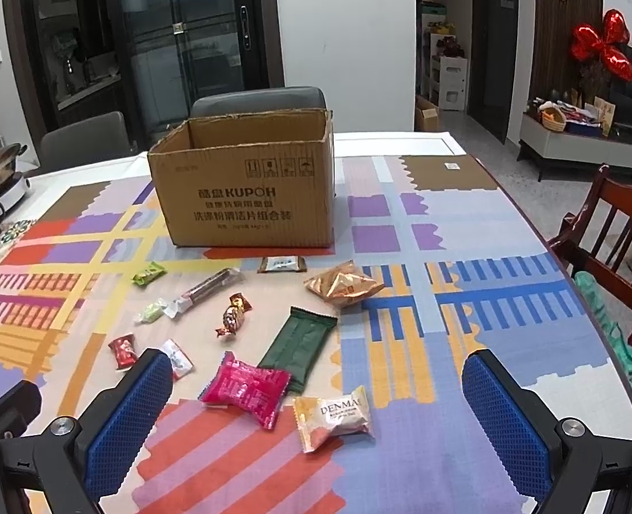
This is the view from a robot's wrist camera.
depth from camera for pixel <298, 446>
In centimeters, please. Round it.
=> I'd estimate 27 cm.
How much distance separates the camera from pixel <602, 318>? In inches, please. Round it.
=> Close to 18 in.
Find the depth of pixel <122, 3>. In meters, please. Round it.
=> Roughly 1.22 m from the viewpoint.
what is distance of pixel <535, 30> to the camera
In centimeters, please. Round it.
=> Maybe 175 cm.
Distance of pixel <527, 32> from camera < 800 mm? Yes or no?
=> no
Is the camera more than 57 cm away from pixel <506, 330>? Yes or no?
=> no
